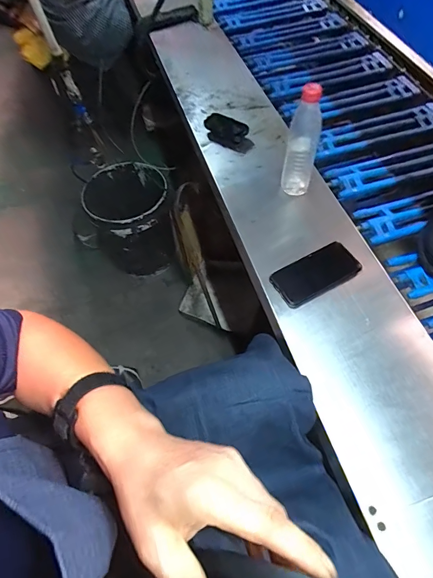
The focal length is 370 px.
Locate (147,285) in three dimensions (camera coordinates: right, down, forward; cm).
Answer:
(-29.1, -1.3, 157.0)

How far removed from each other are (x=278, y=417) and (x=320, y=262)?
0.309 m

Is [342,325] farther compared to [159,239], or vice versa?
[159,239]

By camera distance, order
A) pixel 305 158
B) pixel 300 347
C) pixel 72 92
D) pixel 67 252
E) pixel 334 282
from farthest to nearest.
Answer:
1. pixel 67 252
2. pixel 72 92
3. pixel 305 158
4. pixel 334 282
5. pixel 300 347

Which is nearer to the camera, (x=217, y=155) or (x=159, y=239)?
(x=217, y=155)

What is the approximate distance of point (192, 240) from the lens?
4.806 feet

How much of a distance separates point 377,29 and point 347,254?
3.422 feet

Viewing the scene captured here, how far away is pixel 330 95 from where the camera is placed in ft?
3.478

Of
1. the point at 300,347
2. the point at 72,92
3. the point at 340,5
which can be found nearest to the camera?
the point at 300,347

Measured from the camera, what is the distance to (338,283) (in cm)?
68.1

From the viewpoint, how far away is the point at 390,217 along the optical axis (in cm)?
81.3

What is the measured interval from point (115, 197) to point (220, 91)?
2.116 feet

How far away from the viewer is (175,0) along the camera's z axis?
1220 mm

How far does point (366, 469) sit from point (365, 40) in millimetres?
1339

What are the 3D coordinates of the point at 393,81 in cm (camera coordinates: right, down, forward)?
(52.5, -61.4, 109.9)

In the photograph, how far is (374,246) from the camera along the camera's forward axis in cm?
77.9

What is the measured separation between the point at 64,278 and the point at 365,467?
1453 millimetres

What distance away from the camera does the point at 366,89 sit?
3.578ft

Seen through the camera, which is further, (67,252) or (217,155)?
(67,252)

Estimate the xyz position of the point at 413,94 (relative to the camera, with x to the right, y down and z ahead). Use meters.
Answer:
(0.563, -0.556, 1.060)

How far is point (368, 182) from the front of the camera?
2.895 feet

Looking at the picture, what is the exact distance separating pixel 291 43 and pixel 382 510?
1394 millimetres

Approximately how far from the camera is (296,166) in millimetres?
769
